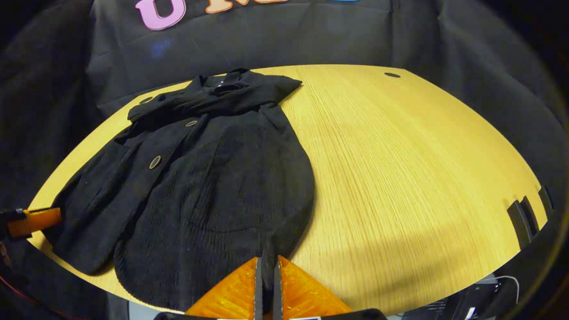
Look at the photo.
| nearer of pixel column 154, row 112 and pixel column 335, row 41 | Pixel column 154, row 112 |
| lens-to-pixel column 204, row 40 distance | 73.5 cm |
| depth at pixel column 169, row 241 | 15.9 cm |
| larger camera distance pixel column 374, row 196 or pixel column 153, row 296 | Pixel column 374, row 196 |
| pixel column 293, row 211 depth | 18.0 cm |
